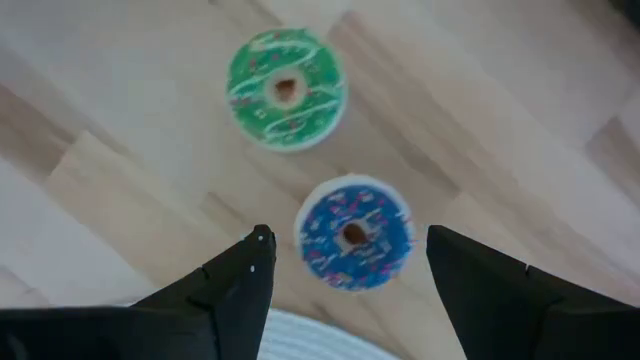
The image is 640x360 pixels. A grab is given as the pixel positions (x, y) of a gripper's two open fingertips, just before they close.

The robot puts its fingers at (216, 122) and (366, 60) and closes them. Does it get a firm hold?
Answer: Yes

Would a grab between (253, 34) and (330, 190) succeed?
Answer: No

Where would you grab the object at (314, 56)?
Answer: [[234, 148], [350, 37]]

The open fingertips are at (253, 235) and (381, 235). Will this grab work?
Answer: No

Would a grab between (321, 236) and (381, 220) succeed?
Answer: No

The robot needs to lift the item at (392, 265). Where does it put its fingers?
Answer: [[277, 241], [427, 214]]

